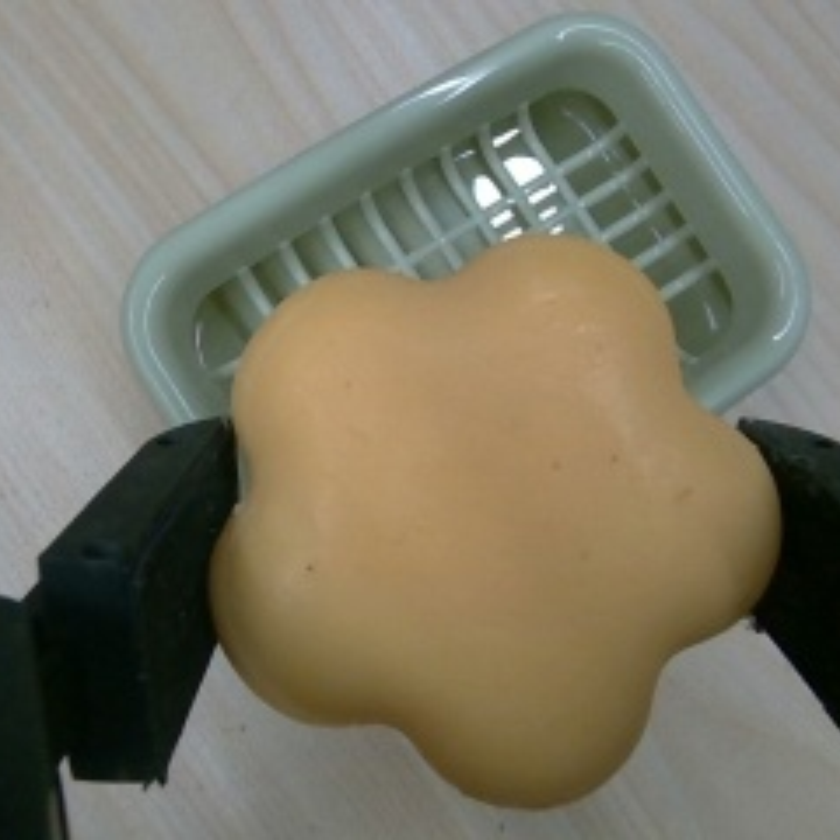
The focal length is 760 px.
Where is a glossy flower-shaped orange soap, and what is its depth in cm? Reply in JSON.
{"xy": [502, 533], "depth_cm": 7.5}
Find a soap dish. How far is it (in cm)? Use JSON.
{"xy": [554, 141], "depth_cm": 17.0}
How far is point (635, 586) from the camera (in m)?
0.074
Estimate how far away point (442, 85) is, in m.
0.153
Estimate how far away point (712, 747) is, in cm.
17.2
